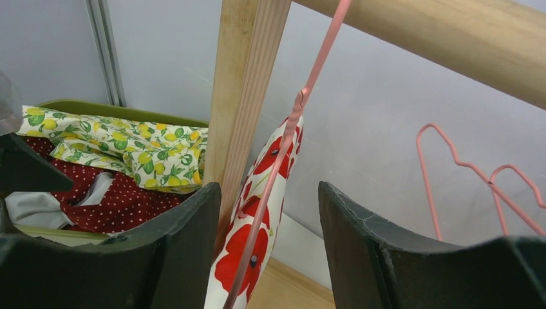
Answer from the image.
I'm aiming for the red dotted cloth @ (131, 204): left or right from here? Tell me briefly.
Answer: Left!
In order to align with the lemon-print cloth @ (152, 150), should the arm translate left or right? Tell me briefly.
Answer: left
How far forward must the end effector still travel before its fingertips draw even with the lemon-print cloth @ (152, 150)? Tell me briefly.
Answer: 8.0in forward.
In the approach direction, what's the distance between the fingertips and the red dotted cloth @ (131, 204)? Tell me briefly.
Answer: 4.7in in the pointing direction.
